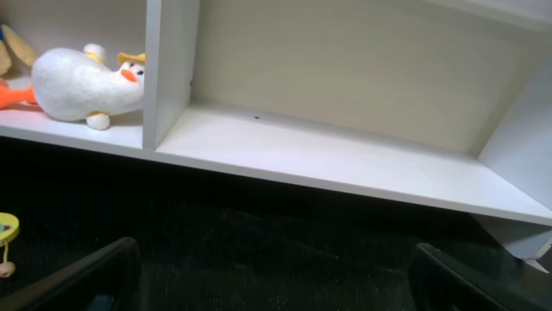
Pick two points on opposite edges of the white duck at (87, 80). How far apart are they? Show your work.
True span ≈ 8.4 cm
Endpoints: (80, 119), (94, 45)
Apparent span = √((94 − 80)² + (119 − 45)²) = 75 px
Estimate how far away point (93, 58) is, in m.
0.300
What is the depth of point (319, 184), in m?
0.321
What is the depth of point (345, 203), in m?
0.454
